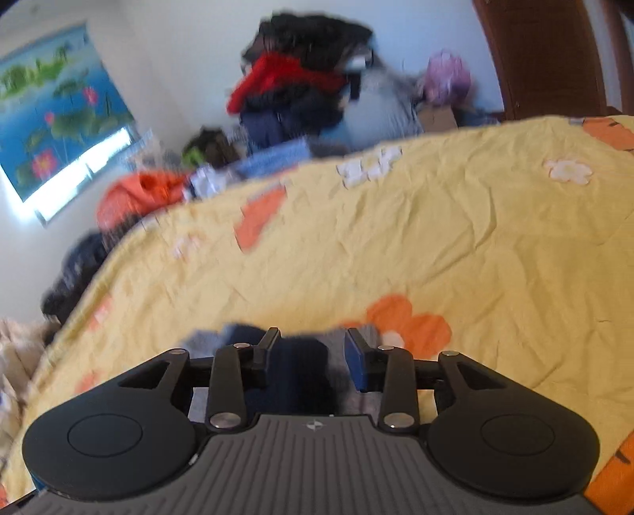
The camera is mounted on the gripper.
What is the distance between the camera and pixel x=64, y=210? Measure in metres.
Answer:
1.546 m.
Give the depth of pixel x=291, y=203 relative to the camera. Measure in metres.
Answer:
0.428 m.
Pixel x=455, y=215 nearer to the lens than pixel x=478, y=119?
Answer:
Yes.
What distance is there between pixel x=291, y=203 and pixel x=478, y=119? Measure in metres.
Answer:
1.648 m.
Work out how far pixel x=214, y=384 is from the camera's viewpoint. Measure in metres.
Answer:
0.068 m.
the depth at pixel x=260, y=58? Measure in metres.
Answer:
1.261 m.
